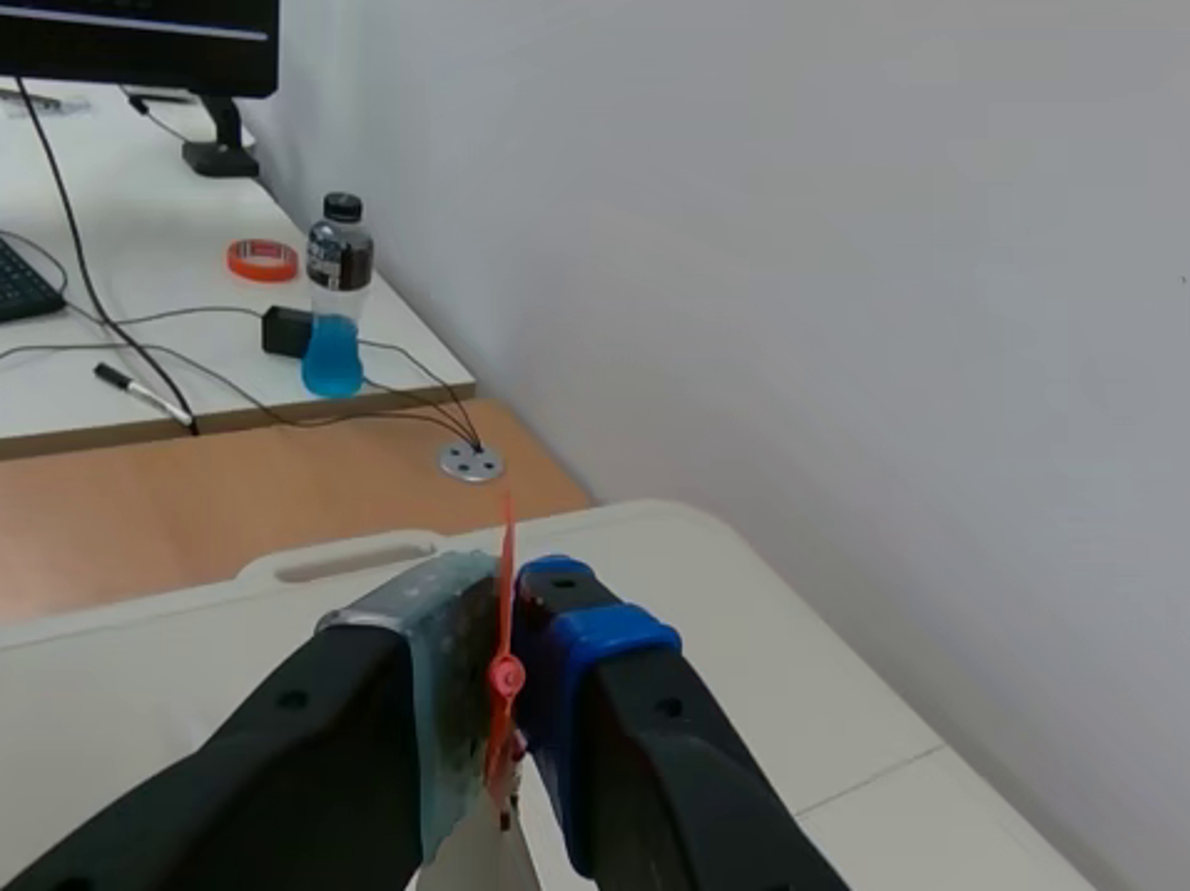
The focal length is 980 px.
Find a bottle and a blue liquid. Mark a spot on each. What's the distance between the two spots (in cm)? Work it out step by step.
Bottle: at (337, 242), depth ≈ 101.2 cm
Blue liquid: at (332, 367), depth ≈ 112.1 cm
Gap in the image plane ≈ 11.3 cm
Depth gap = 112.1 - 101.2 = 10.9 cm
Total distance = sqrt(gap in the image plane^2 + depth gap^2) = sqrt(11.3^2 + 10.9^2) = 15.7 cm
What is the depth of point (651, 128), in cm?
89.0
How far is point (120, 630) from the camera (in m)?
0.521
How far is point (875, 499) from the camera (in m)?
0.779
